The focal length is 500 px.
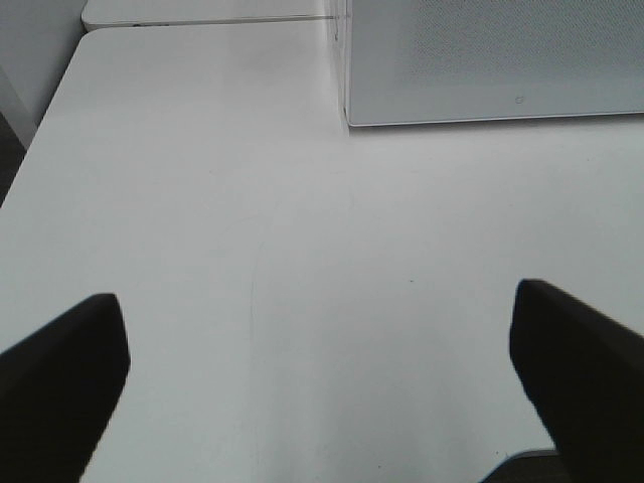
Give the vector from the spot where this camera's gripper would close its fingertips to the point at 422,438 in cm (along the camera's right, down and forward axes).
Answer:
(7.0, 11.9, 22.4)

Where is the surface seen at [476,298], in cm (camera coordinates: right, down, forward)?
(12.9, 6.5, 41.3)

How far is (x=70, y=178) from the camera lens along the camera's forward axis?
1.678 feet

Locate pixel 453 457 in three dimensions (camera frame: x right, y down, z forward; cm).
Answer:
(8.9, 16.0, 33.6)

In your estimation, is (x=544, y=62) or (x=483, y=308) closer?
(x=483, y=308)

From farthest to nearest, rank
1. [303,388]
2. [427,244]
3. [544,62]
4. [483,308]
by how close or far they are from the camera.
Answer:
[544,62]
[427,244]
[483,308]
[303,388]

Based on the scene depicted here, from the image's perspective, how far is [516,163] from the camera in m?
0.510

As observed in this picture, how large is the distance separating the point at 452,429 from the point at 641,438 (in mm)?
294

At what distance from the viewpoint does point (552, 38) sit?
0.461 meters

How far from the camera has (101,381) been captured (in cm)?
10.9

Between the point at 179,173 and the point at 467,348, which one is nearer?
the point at 467,348

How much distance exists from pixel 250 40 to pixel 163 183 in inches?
10.59

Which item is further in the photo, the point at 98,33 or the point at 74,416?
the point at 98,33

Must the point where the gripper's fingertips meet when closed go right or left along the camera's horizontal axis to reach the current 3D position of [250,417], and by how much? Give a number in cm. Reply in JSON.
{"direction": "left", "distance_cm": 5.0}

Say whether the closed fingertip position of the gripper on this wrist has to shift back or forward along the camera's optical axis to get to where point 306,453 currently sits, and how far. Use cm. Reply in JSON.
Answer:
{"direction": "forward", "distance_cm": 21.9}

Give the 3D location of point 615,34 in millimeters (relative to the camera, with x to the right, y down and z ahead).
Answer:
(270, -169, 459)

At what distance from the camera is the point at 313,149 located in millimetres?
531

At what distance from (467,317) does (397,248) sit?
0.085 meters

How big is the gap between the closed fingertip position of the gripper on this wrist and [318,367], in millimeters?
269

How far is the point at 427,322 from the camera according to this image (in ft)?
1.312

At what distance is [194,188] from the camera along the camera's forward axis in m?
0.499

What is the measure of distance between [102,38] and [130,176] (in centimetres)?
27.9

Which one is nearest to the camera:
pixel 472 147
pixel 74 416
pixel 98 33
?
pixel 74 416

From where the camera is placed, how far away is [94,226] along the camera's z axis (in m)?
0.470

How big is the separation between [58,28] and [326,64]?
0.345 meters

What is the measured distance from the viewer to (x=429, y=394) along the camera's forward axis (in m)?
0.363

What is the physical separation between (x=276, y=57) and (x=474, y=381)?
1.511ft
